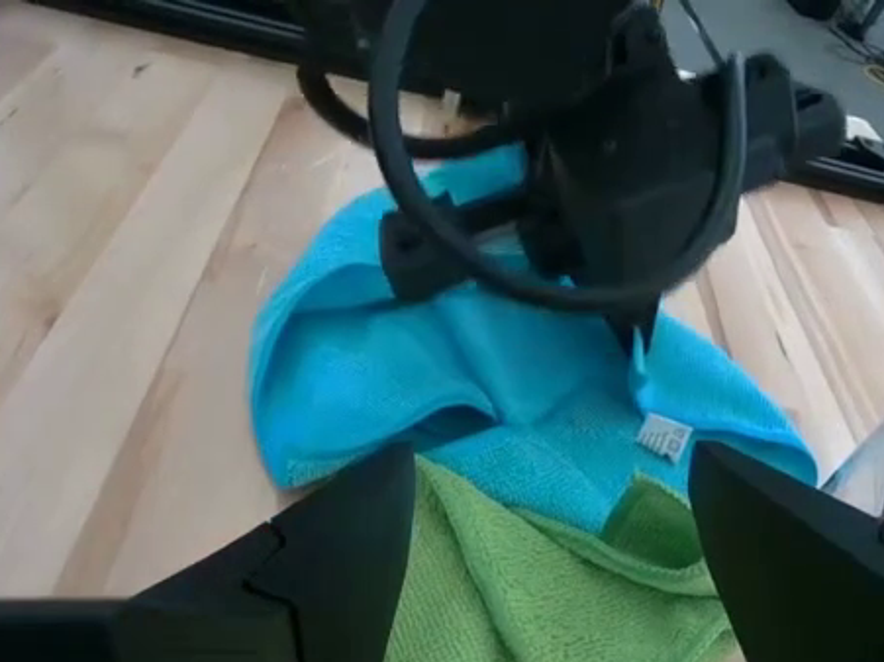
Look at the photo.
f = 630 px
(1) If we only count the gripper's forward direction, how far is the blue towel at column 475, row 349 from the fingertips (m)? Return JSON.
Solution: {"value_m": 0.169}
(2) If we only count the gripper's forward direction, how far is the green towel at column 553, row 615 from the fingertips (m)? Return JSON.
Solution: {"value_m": 0.049}
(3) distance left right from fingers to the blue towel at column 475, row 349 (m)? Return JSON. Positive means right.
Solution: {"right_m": -0.023}
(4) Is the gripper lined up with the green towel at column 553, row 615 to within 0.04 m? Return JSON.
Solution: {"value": false}
